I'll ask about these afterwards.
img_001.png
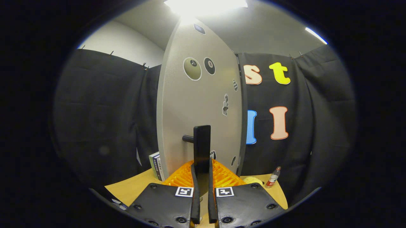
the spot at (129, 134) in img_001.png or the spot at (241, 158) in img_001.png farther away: The spot at (129, 134) in img_001.png
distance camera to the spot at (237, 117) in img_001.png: 34.6 cm
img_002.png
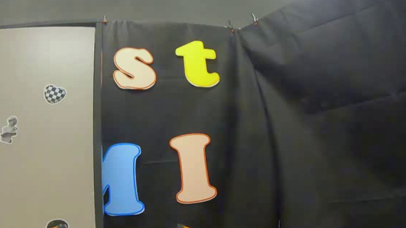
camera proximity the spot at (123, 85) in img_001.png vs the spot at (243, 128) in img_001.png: The spot at (243, 128) in img_001.png
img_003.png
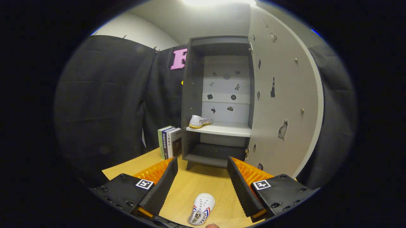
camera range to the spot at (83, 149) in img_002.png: 40.9 cm
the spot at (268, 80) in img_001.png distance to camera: 72.1 cm
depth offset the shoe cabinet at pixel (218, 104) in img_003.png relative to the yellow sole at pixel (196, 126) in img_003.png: 19.4 cm
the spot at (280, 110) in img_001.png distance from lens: 68.6 cm
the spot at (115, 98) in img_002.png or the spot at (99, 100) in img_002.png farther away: The spot at (115, 98) in img_002.png
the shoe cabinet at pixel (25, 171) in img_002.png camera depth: 35.1 cm
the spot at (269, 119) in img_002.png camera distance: 100.4 cm
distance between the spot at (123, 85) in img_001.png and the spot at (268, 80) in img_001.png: 146.2 cm
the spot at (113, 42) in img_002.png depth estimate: 97.3 cm
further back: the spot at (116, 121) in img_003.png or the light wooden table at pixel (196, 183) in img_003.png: The spot at (116, 121) in img_003.png
